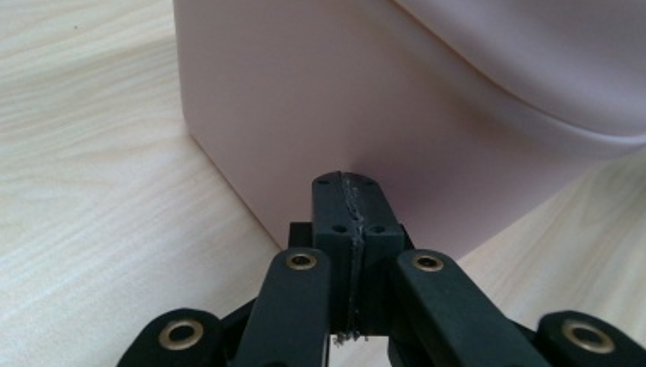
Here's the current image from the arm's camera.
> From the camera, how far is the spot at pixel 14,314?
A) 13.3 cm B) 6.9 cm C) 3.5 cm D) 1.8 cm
A
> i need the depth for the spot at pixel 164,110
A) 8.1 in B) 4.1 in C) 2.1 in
A
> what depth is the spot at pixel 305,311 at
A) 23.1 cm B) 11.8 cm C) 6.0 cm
C
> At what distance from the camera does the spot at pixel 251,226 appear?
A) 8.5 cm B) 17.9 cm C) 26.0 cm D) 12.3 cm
B
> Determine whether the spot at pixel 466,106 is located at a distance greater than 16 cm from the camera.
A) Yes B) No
B
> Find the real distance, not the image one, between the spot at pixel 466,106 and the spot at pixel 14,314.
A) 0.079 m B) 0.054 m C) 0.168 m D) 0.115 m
C
